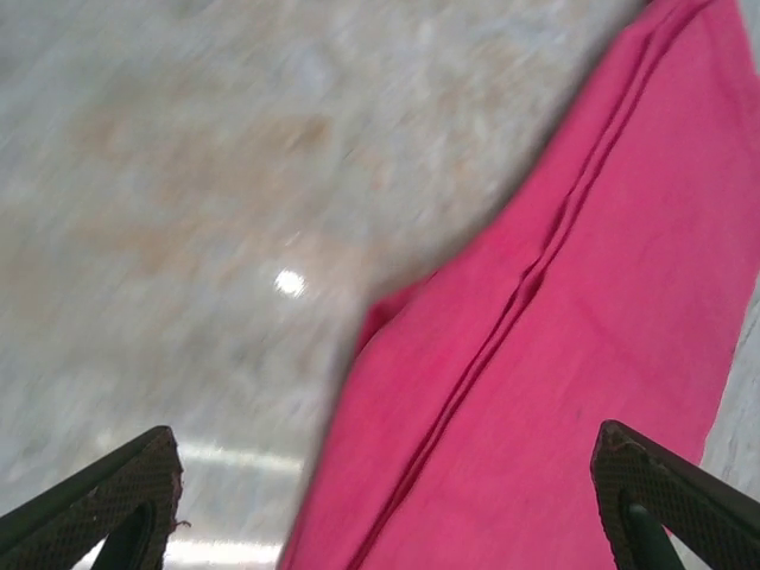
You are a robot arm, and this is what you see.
Which side would I find the pink fabric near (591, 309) on relative to my fingers, left or right?
Answer: Right.
How far must you still advance to be level with the pink fabric? In cm, please. Spell it out.
Answer: Seventeen centimetres.
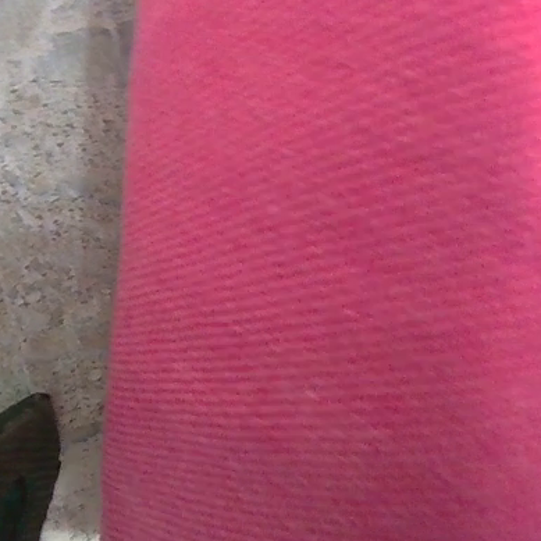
Which side would I find the pink fabric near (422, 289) on relative to my fingers, left or right?
Answer: Right.
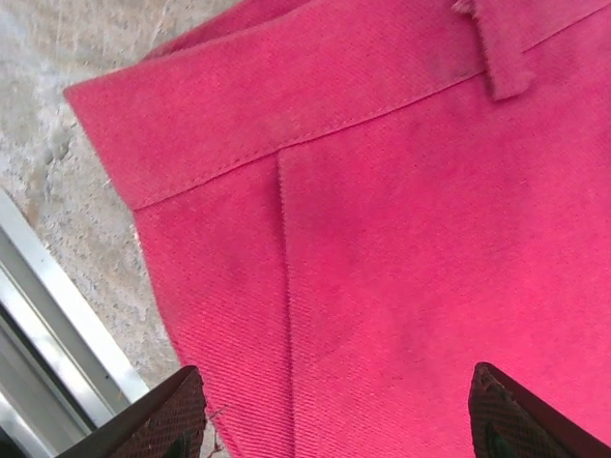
Which side would I find the pink fabric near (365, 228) on relative to my fingers, left or right?
Answer: Right.
